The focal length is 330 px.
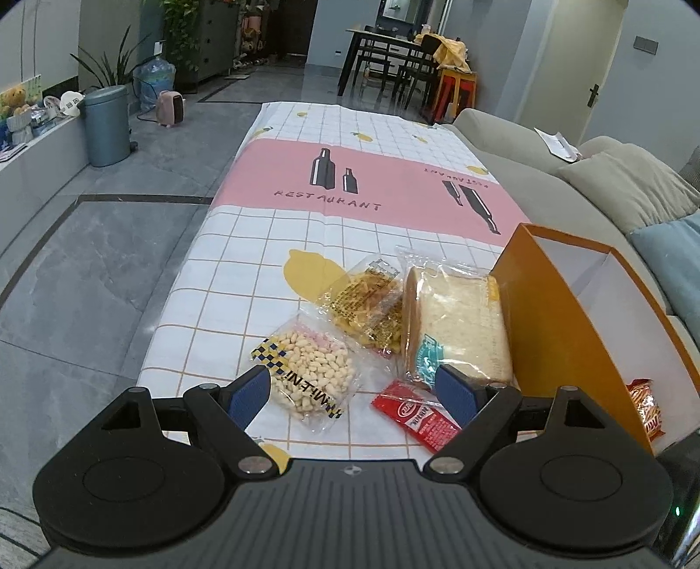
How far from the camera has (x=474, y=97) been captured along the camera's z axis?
2235 mm

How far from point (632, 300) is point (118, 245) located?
1247 mm

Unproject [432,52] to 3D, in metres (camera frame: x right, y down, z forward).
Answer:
(0.726, -2.183, 2.275)

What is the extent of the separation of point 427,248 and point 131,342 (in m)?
0.677

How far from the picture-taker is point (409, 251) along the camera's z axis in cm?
41.2

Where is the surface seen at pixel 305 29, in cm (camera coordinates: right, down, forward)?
(-70.3, -397.3, 365.3)

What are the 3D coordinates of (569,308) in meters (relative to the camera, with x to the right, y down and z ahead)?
(0.186, 0.011, 0.236)

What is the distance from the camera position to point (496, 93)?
200.0 centimetres

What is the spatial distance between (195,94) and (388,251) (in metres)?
2.754

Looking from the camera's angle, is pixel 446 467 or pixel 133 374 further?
pixel 133 374

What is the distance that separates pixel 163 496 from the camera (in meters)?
0.046

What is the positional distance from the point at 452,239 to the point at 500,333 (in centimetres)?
21.5

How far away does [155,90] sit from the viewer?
165.9cm

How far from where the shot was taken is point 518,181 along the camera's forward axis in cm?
74.5

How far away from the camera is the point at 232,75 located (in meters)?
2.821

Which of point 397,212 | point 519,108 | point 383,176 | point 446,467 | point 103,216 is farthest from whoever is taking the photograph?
point 519,108

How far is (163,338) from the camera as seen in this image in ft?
0.854

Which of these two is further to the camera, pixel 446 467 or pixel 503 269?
pixel 503 269

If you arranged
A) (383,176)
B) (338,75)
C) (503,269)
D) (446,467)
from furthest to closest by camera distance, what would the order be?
(338,75) > (383,176) > (503,269) > (446,467)

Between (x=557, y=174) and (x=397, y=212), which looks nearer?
(x=397, y=212)

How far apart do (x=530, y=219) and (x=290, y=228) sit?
1.598 ft

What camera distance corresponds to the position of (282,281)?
0.333m

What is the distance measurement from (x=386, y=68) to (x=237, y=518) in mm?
4002
